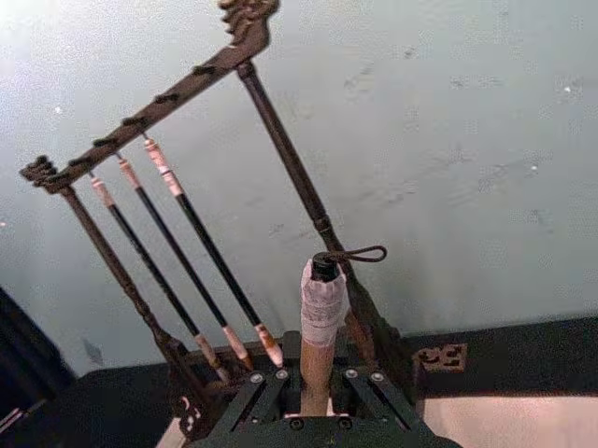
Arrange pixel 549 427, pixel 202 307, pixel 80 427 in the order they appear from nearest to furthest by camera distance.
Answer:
pixel 549 427, pixel 202 307, pixel 80 427

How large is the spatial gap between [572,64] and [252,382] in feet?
1.014

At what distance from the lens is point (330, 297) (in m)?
0.114

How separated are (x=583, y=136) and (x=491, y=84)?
81 mm

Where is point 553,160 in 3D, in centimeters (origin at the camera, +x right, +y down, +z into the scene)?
(21.0, -5.3, 29.9)

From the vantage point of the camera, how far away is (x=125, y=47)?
1.364 feet

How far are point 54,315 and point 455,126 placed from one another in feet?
2.936

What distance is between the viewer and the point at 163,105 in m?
0.282

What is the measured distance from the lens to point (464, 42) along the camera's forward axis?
0.286 metres

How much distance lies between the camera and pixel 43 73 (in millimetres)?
487

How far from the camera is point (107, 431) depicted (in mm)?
581

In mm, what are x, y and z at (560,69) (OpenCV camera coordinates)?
(195, -115, 271)

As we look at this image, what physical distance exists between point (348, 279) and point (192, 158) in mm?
264

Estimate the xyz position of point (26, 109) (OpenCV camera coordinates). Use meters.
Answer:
(-0.396, -0.168, 0.533)

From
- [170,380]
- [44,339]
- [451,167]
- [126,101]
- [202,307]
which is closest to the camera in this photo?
[451,167]

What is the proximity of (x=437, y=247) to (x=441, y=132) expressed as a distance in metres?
0.119

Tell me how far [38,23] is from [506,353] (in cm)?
64.6

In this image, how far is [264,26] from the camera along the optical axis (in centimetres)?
23.5

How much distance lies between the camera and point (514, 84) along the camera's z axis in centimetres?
28.6

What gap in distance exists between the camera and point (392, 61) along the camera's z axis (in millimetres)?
313

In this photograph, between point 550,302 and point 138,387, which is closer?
point 550,302

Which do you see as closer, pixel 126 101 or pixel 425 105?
pixel 425 105

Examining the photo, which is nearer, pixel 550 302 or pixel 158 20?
pixel 550 302
